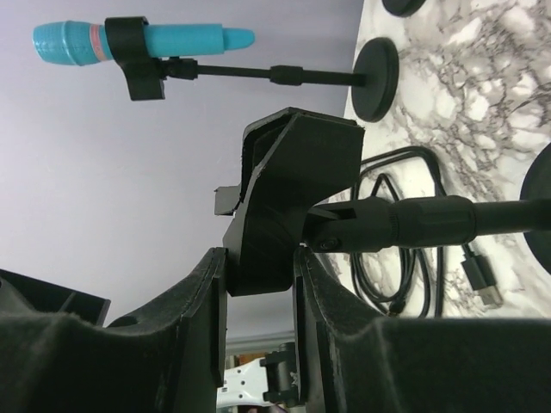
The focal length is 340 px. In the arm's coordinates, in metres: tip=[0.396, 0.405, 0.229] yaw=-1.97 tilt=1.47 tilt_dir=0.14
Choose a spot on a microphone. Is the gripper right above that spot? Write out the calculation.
Microphone: pixel (70, 42)
Spot straight below the gripper: (348, 252)
Error right in the image ≈ -0.208 m
Error up in the image ≈ 0.225 m
Image right, in the arm's axes = (cos(yaw), sin(yaw)) = (cos(-1.97), sin(-1.97)) = (-0.389, -0.921)
Image up, in the arm's axes = (-sin(yaw), cos(yaw)) = (0.921, -0.389)
Move = error right * image right + error up * image up = -0.208 * (-0.389, -0.921) + 0.225 * (0.921, -0.389) = (0.288, 0.104) m
Goal = tip + move = (0.396, 0.405) + (0.288, 0.104) = (0.684, 0.509) m
Distance to move = sqrt(0.288^2 + 0.104^2) = 0.306 m
Lined up (within 0.02 m)? 0.306 >= 0.02, so no
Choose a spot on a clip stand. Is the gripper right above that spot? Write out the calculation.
Clip stand: pixel (374, 79)
Spot straight below the gripper: (348, 252)
Error right in the image ≈ -0.227 m (measured in the arm's xy plane; from this camera angle, the point appears right of the landing spot)
Error up in the image ≈ 0.230 m
Image right, in the arm's axes = (cos(yaw), sin(yaw)) = (cos(-1.97), sin(-1.97)) = (-0.389, -0.921)
Image up, in the arm's axes = (-sin(yaw), cos(yaw)) = (0.921, -0.389)
Move = error right * image right + error up * image up = -0.227 * (-0.389, -0.921) + 0.230 * (0.921, -0.389) = (0.300, 0.120) m
Goal = tip + move = (0.396, 0.405) + (0.300, 0.120) = (0.696, 0.525) m
Distance to move = sqrt(0.300^2 + 0.120^2) = 0.323 m
Lined up (within 0.02 m)? 0.323 >= 0.02, so no
